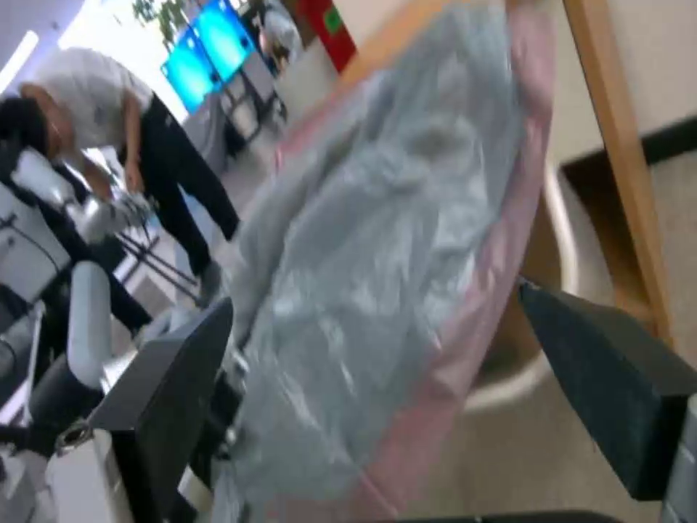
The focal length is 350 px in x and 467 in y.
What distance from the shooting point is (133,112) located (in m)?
1.65

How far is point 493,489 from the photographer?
55.9cm

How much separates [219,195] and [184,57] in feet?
10.51

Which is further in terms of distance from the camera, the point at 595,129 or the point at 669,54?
the point at 669,54

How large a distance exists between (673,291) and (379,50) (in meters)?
0.59

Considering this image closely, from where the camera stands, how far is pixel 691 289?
0.53 meters

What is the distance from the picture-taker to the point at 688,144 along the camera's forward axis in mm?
659

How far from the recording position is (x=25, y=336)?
1.26 metres

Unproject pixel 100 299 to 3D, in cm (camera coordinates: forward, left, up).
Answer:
(124.7, 88.3, -9.8)

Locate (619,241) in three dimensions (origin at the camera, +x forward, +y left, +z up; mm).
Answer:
(564, -441, 26)

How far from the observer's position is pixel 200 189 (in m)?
2.02

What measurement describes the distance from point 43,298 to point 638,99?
1.78 m

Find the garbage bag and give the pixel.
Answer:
(391, 254)

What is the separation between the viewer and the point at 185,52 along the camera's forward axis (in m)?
4.47

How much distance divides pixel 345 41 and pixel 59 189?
1.02 metres

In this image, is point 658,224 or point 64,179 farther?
point 64,179

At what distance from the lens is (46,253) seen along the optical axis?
124.3 cm
